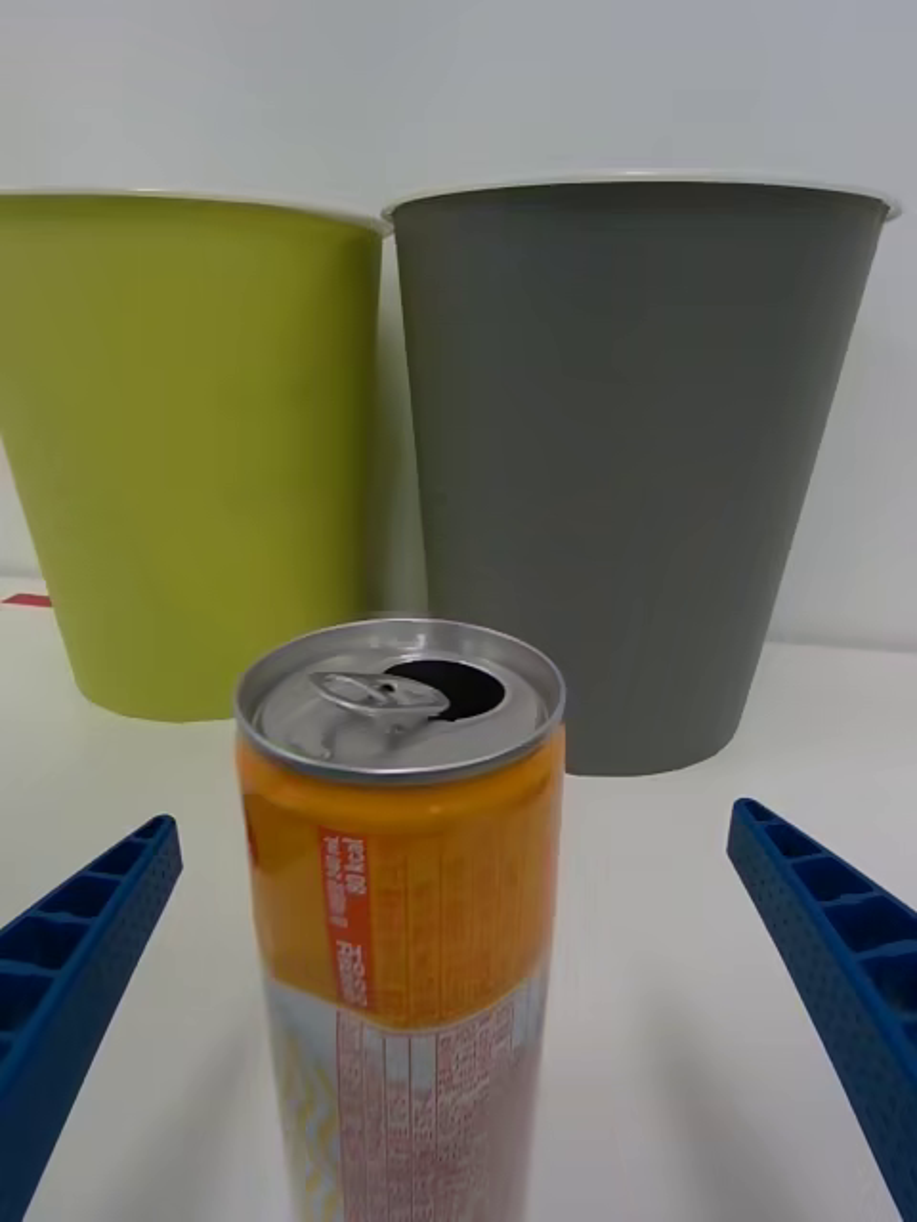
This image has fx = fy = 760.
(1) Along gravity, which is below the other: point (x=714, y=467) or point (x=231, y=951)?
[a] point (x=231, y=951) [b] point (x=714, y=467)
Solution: a
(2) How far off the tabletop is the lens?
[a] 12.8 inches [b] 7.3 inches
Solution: b
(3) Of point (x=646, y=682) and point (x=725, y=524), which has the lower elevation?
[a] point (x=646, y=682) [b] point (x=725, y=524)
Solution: a
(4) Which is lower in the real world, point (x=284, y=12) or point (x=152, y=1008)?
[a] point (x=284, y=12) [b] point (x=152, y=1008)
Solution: b
